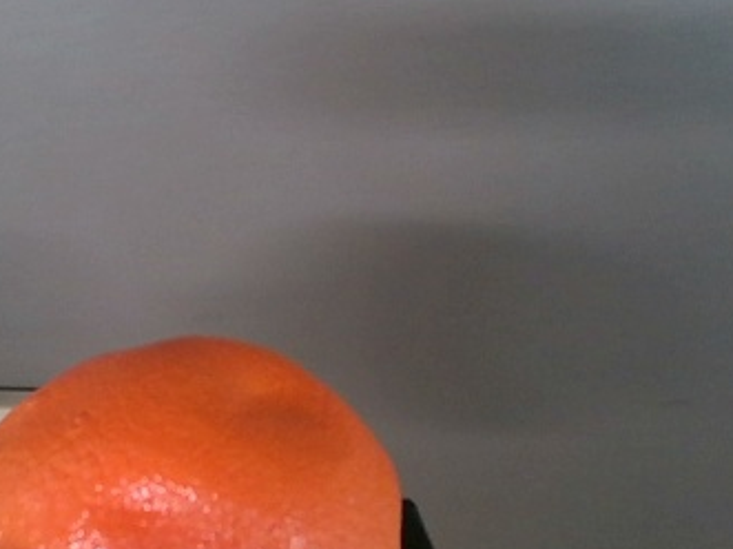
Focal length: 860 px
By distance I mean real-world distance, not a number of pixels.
Going straight from the point at (570, 463) to the point at (543, 291) covers 68 millimetres.
The point at (286, 492) and the point at (397, 49) are 187 millimetres apart.
The point at (570, 463) lies at roughly 327 millimetres from the camera.
Comparing how far the point at (286, 492) and the point at (180, 213) are from the camera, the farther is the point at (180, 213).
The point at (350, 149) has a depth from the camera of 285 millimetres.
From the viewpoint of this photo, the point at (543, 291) is 306 millimetres away.
The distance separating the point at (350, 149) and the point at (98, 317) is roughly 106 millimetres.
